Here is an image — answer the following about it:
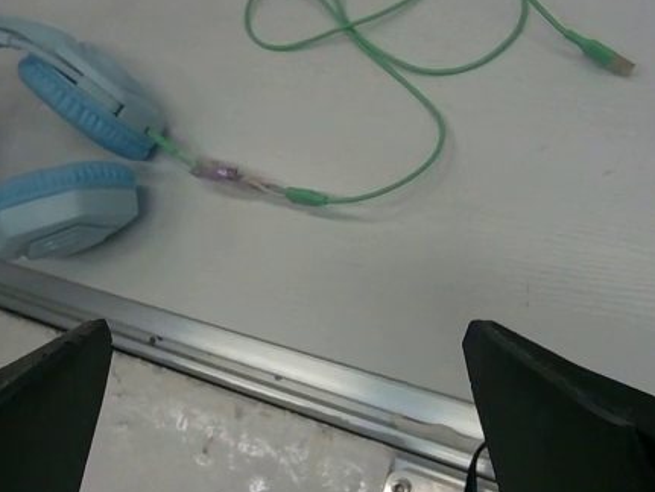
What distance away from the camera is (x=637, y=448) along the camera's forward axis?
0.259ft

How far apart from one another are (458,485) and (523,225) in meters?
0.15

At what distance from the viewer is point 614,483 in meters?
0.09

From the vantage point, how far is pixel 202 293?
42.7cm

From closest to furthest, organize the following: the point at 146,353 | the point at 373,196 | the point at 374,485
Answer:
the point at 374,485
the point at 373,196
the point at 146,353

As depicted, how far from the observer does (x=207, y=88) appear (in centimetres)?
46.2

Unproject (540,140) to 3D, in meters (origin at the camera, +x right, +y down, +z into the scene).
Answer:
(0.128, -0.064, 0.365)

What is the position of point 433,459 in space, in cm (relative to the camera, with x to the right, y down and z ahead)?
(6.1, 12.3, 35.0)

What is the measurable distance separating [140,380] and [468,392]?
22.8 cm

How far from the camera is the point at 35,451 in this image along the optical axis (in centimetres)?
10.4

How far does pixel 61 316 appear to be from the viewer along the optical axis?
467 millimetres

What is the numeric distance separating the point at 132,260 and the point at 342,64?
216 millimetres

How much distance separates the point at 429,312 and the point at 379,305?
1.25 inches

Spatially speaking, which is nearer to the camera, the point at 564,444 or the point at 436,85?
the point at 564,444

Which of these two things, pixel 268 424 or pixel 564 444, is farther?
pixel 268 424

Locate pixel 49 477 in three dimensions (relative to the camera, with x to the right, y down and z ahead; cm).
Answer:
(-5.2, 4.4, 10.9)

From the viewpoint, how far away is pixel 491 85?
382mm

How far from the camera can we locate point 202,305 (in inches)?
16.74

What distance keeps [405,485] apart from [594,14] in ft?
0.99

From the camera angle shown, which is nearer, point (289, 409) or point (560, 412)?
point (560, 412)

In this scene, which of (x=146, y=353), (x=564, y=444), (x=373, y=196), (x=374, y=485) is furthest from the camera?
(x=146, y=353)

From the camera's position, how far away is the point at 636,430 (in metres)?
0.08

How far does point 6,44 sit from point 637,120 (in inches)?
16.73
